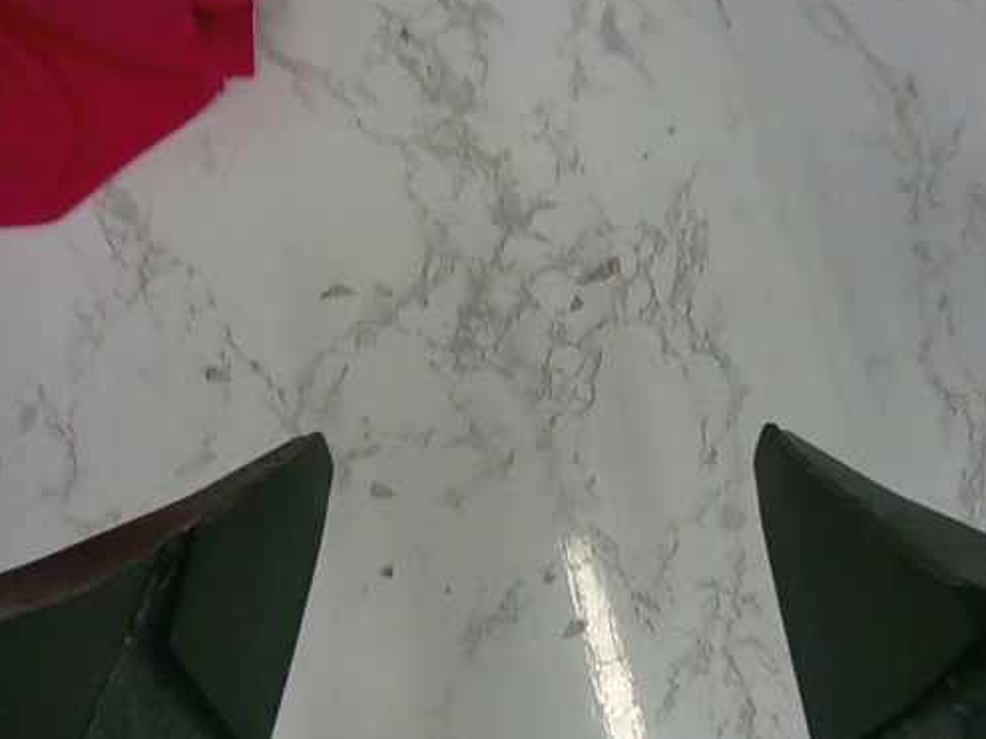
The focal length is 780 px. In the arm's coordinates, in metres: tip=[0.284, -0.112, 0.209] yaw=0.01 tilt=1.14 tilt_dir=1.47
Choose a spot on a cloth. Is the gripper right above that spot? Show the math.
Cloth: at (78, 8)
Where the gripper would land: (432, 508)
Error right in the image ~ -0.145 m
Error up in the image ~ 0.179 m
Image right, in the arm's axes = (cos(yaw), sin(yaw)) = (cos(0.01), sin(0.01)) = (1.000, 0.010)
Image up, in the arm's axes = (-sin(yaw), cos(yaw)) = (-0.010, 1.000)
Move = error right * image right + error up * image up = -0.145 * (1.000, 0.010) + 0.179 * (-0.010, 1.000) = (-0.147, 0.178) m
Goal = tip + move = (0.284, -0.112) + (-0.147, 0.178) = (0.137, 0.066) m
Distance to move = sqrt((-0.147)**2 + 0.178**2) = 0.231 m
Lined up (within 0.02 m)? 0.231 >= 0.02, so no
